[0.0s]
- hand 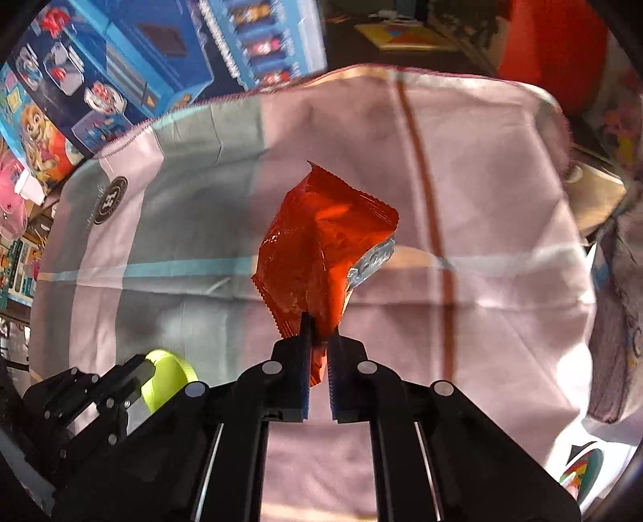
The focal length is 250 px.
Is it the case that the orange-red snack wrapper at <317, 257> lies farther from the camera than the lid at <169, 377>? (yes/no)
no
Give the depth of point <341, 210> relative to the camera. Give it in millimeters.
108 millimetres
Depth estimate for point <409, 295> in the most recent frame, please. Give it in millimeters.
149 millimetres
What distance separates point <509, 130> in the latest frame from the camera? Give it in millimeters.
142 millimetres
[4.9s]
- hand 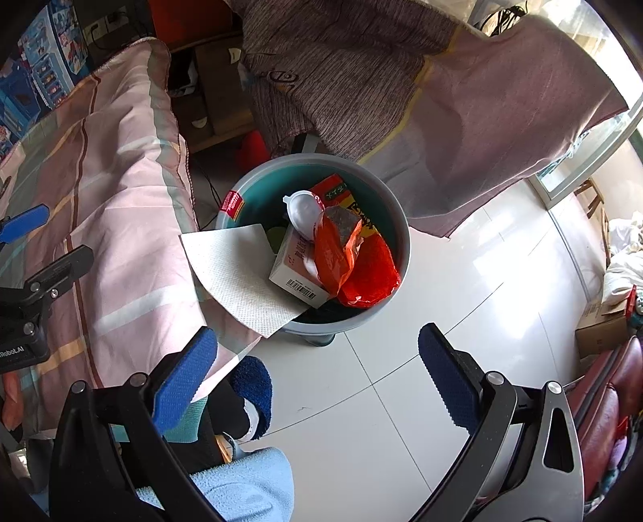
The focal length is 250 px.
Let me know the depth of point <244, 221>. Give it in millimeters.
339 millimetres
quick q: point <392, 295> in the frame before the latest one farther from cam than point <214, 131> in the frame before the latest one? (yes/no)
no
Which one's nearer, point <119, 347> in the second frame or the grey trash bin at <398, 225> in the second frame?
point <119, 347> in the second frame
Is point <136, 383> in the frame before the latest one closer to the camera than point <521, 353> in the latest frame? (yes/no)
yes
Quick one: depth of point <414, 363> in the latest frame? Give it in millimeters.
650 millimetres
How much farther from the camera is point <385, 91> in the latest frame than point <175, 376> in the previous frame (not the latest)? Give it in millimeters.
185 millimetres
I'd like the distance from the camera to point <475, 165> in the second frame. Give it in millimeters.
378 millimetres
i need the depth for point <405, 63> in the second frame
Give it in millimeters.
359 millimetres
